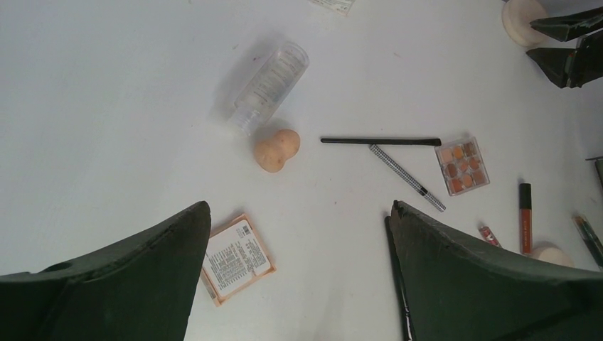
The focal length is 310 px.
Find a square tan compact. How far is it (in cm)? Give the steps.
Position in the image: (237, 262)
Endpoints: (215, 230), (246, 286)
Size in the image = √((246 - 215)² + (286 - 230)²) = 64 px
Physical size ≈ 6.5 cm
Distance from the camera = focal length · physical size / size in the image = 310 · 6.5 / 64 = 31.5 cm
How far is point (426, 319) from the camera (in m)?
0.11
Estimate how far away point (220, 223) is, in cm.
32.3
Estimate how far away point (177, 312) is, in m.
0.11
